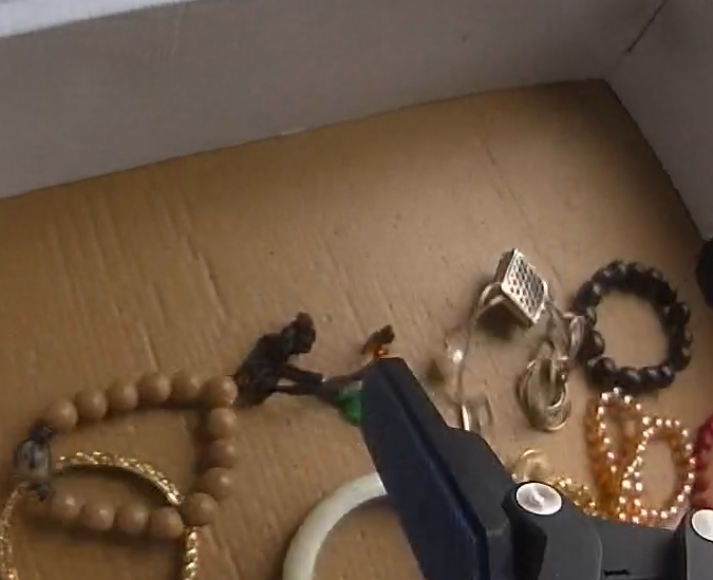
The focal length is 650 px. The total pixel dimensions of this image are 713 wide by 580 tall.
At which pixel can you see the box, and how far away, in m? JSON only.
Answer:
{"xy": [186, 47], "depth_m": 0.192}

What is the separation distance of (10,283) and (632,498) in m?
0.271

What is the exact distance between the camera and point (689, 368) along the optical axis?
0.302 metres

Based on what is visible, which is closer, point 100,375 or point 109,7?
point 109,7

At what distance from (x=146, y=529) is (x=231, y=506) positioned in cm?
3.0

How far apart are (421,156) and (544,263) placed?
0.249 feet

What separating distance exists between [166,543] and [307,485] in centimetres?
5.2

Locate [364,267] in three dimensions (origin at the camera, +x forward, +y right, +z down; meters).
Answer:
(0.263, 0.003, -0.009)

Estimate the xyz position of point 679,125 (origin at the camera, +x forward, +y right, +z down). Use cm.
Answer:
(34.2, 19.6, -8.4)

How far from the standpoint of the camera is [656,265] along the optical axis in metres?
0.323

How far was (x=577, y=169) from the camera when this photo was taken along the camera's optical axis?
1.083ft

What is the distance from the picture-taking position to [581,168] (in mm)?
331

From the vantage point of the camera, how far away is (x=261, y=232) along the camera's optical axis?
0.254 meters

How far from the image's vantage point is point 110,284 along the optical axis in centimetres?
22.5

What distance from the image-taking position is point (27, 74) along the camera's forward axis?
6.54 inches

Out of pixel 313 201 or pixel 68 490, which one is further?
pixel 313 201

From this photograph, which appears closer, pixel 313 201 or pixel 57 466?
pixel 57 466

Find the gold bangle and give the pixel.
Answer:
[96, 543]

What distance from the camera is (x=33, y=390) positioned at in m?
0.201
